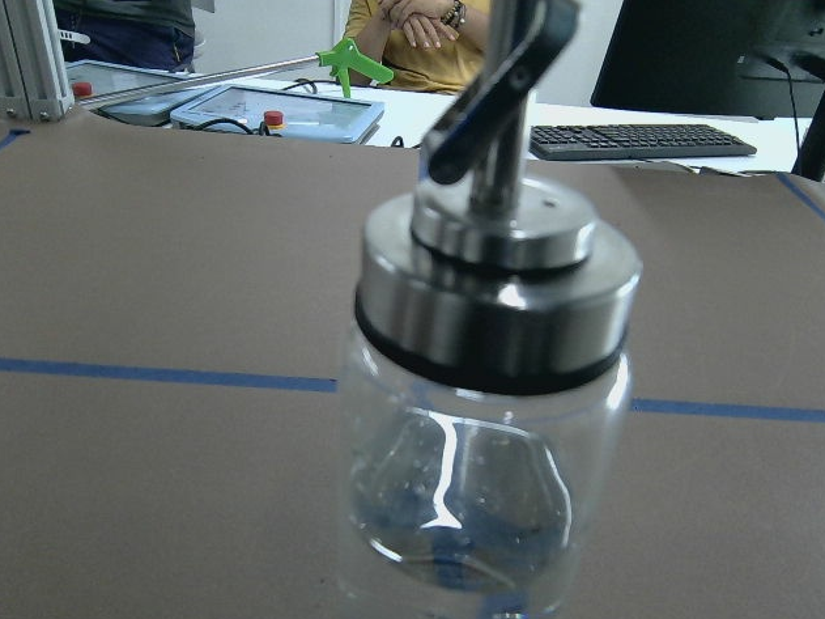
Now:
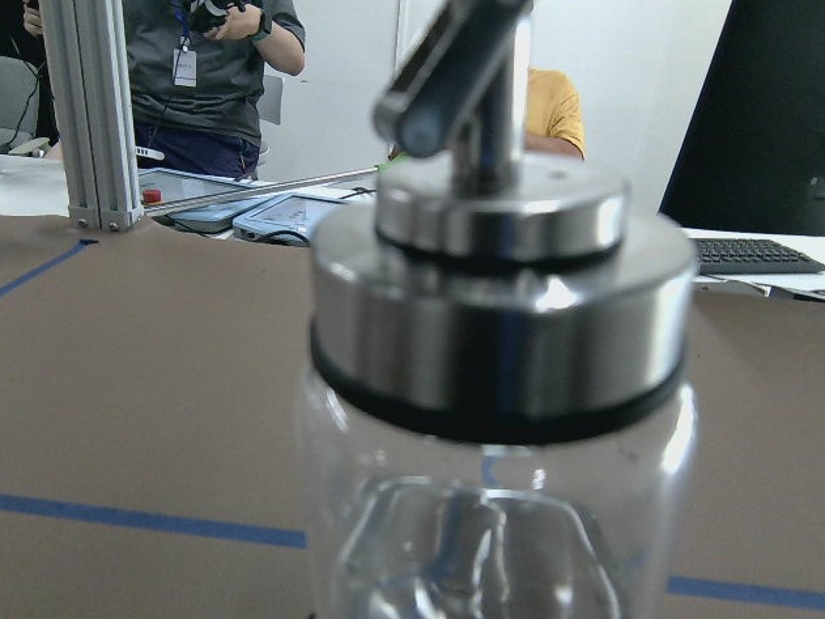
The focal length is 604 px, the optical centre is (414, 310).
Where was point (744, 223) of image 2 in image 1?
[674, 102]
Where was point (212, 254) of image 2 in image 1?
[151, 143]
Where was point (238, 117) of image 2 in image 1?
[168, 4]
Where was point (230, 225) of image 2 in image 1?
[168, 119]
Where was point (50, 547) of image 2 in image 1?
[19, 395]
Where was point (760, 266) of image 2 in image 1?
[694, 150]
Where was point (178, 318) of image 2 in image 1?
[120, 202]
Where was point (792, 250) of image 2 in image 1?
[727, 134]
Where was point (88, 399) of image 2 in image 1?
[38, 275]
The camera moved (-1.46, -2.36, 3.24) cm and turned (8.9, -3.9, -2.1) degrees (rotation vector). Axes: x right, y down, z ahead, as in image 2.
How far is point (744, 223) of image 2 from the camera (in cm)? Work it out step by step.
In image 1: (674, 102)
Lens distortion: small
Corrected for the turn = (674, 102) rotated by (-8.9, 3.9, 2.1) degrees = (719, 208)
Shift in x = 719 - 744 = -25 px
Pixels from centre = 719 - 414 = 305 px
Depth = (focal length * move right - pixels from centre * move ahead) / shift = (604 * (-1.46) - 305 * 3.24) / (-25) = (-881.84 - 988.2) / (-25) = -1870.04 / (-25) = 74.8 cm
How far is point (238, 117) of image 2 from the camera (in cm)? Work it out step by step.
In image 1: (168, 4)
Lens distortion: small
Corrected for the turn = (168, 4) rotated by (-8.9, 3.9, 2.1) degrees = (237, 113)
Shift in y = 113 - 117 = -4 px, too small to triangulate
Depth ≈ 162.9 cm
